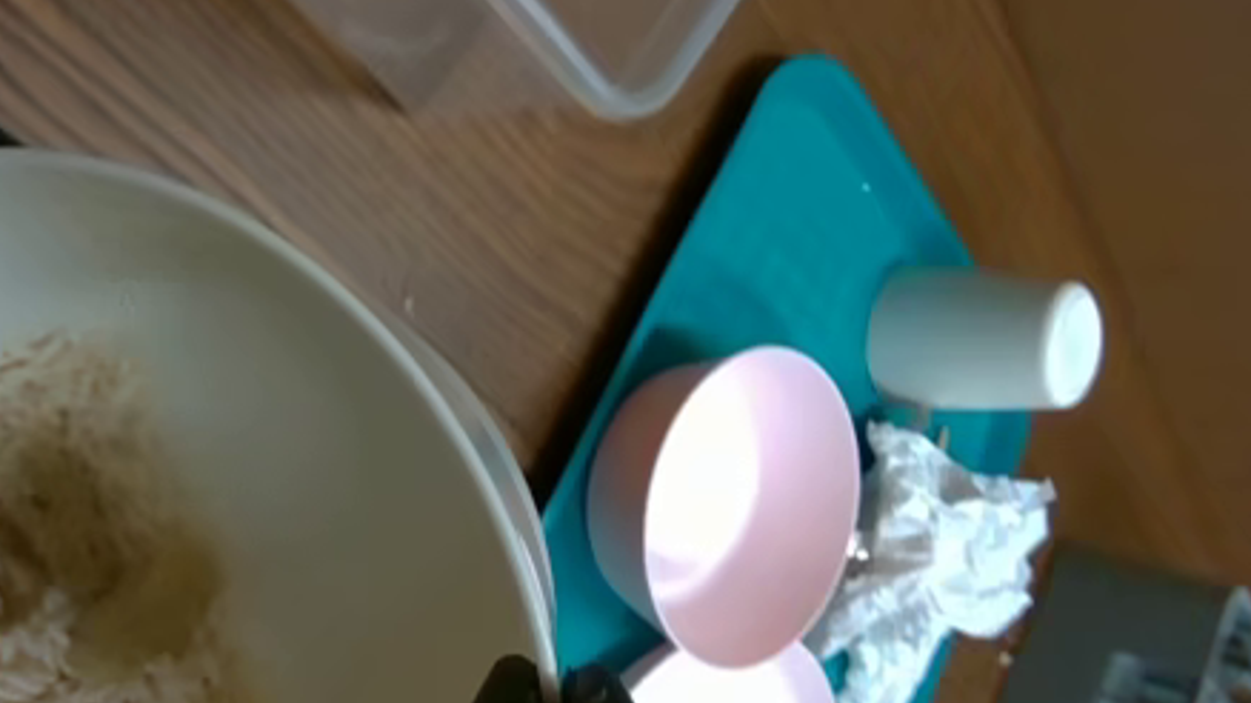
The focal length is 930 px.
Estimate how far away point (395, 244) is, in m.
0.29
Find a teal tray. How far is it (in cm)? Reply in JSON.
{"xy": [821, 215], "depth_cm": 42.3}
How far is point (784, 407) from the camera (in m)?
0.37
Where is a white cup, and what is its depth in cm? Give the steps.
Position in the image: (986, 341)
Edge pixels: (982, 406), (988, 275)
Apparent size = √((988 - 982)² + (406 - 275)²) = 131 px
Physical size ≈ 6.1 cm
Depth = focal length × physical size / apparent size = 930 × 6.1 / 131 = 43.3 cm
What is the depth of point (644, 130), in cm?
35.5
